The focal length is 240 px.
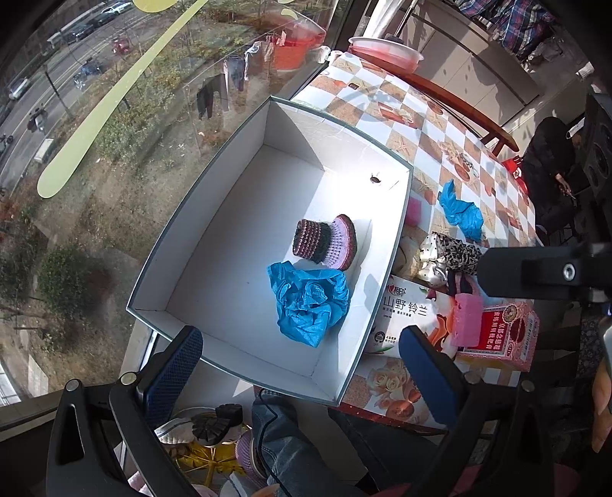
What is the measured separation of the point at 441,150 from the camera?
41.7cm

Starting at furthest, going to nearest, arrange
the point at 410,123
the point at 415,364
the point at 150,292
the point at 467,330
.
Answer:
the point at 410,123 > the point at 467,330 > the point at 150,292 > the point at 415,364

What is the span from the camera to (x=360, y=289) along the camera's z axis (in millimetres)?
262

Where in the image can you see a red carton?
(505, 337)

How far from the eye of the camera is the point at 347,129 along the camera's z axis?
0.25 m

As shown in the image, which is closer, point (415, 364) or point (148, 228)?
point (415, 364)

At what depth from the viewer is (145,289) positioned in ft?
0.58

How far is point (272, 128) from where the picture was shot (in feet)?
0.95

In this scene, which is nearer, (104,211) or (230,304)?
(230,304)

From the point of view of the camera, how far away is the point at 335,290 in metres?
0.27

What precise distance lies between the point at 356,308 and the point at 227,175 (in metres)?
0.21

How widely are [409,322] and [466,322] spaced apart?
0.09 meters

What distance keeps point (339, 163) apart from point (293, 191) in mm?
77

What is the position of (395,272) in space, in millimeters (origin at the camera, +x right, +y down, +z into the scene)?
(121, 15, 281)

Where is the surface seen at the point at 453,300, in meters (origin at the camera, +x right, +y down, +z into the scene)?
(0.204, 0.053, 0.262)

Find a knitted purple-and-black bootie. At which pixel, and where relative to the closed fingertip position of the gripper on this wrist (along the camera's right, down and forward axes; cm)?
(325,243), offset (2.9, -5.4, 12.8)

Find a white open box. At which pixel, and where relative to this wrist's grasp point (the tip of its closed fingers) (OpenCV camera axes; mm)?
(214, 245), offset (-105, -54, 147)

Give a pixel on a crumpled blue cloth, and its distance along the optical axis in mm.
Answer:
[308, 302], 234 mm

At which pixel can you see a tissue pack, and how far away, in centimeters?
(413,317), 24.2 centimeters

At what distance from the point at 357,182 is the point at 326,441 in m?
0.84

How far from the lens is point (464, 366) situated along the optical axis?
0.31 m

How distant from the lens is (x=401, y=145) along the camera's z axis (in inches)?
15.34
